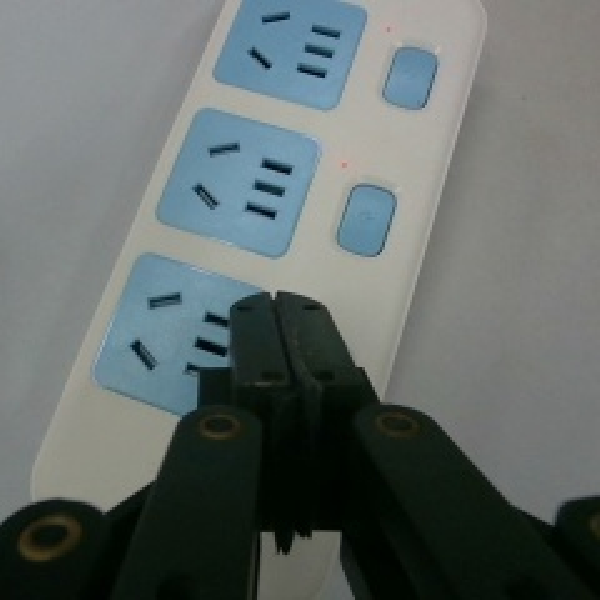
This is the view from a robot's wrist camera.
* **the blue button at (371, 201) width (real) (inches):** 0.4
* **the blue button at (371, 201) tip-to-tip length (inches):** 0.7
* **camera depth of the blue button at (371, 201) (inches):** 5.4
